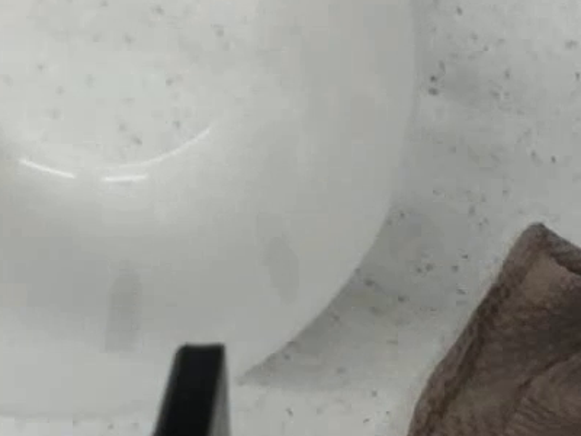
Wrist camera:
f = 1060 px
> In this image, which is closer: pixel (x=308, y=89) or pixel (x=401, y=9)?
pixel (x=401, y=9)
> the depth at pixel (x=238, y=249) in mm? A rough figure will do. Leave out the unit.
330
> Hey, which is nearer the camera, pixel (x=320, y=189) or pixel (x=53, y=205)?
pixel (x=320, y=189)
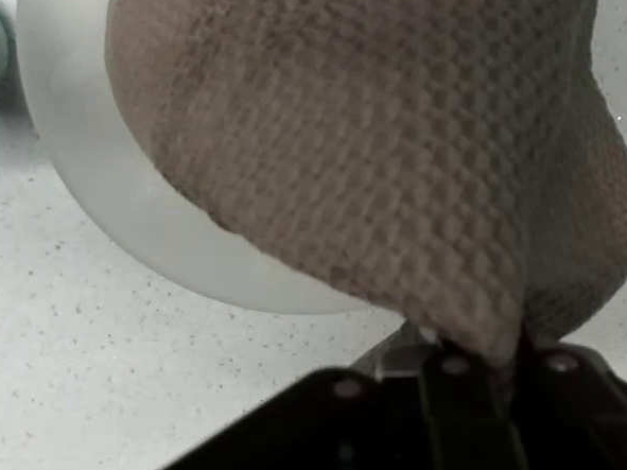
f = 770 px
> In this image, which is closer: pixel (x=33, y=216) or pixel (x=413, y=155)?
pixel (x=413, y=155)
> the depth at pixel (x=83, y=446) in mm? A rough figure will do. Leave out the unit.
450
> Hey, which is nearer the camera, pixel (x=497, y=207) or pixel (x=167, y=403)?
pixel (x=497, y=207)
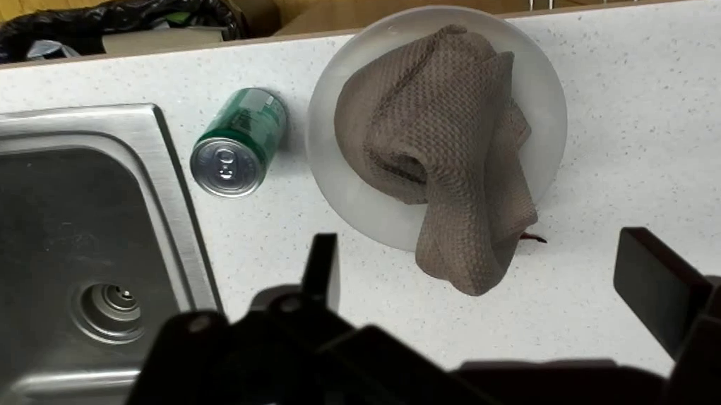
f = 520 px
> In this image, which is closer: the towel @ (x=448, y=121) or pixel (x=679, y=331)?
pixel (x=679, y=331)
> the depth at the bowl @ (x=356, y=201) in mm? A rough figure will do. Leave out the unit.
435
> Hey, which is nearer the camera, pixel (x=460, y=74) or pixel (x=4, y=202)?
pixel (x=460, y=74)
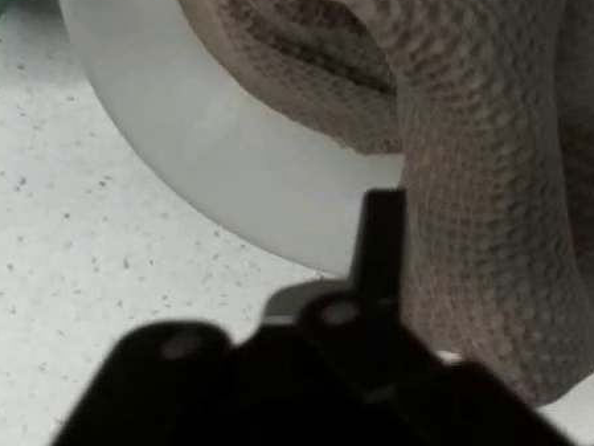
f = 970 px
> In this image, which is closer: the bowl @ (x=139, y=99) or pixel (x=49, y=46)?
bowl @ (x=139, y=99)
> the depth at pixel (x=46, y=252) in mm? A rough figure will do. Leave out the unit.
419
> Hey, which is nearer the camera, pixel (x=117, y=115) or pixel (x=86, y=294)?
pixel (x=117, y=115)
